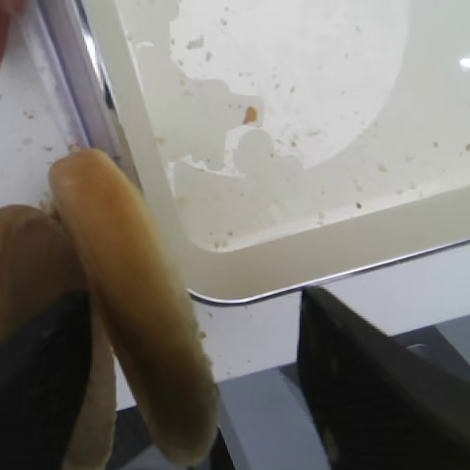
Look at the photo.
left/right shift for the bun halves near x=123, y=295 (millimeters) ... left 16
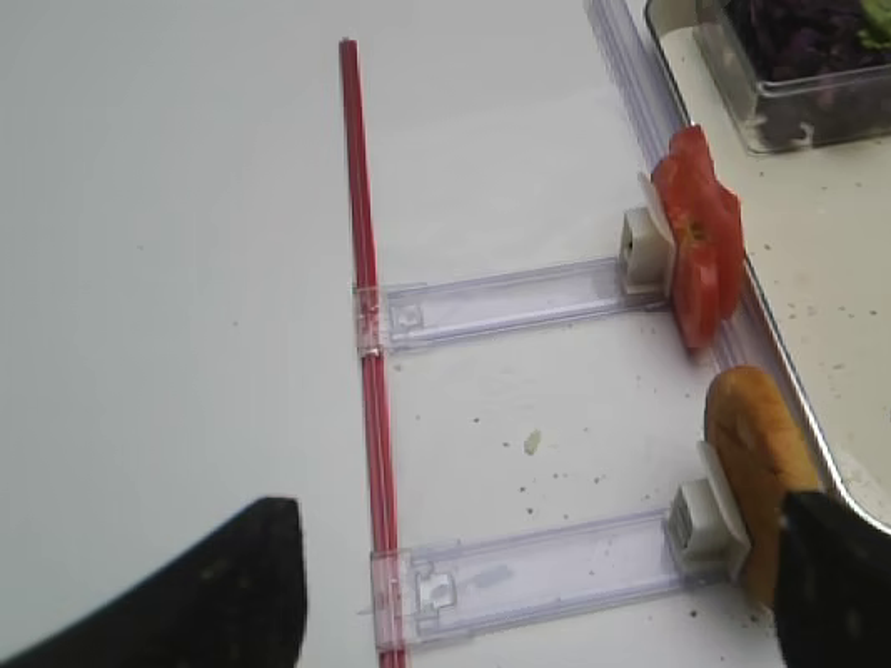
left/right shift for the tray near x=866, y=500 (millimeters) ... right 140
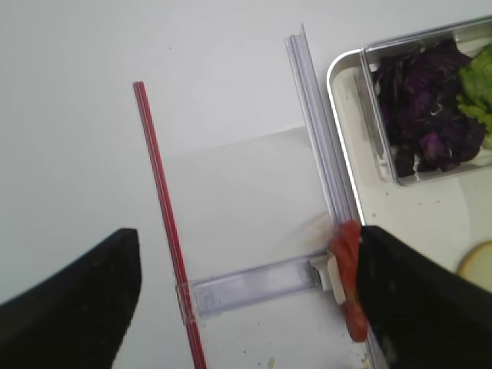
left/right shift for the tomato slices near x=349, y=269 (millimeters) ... right 86
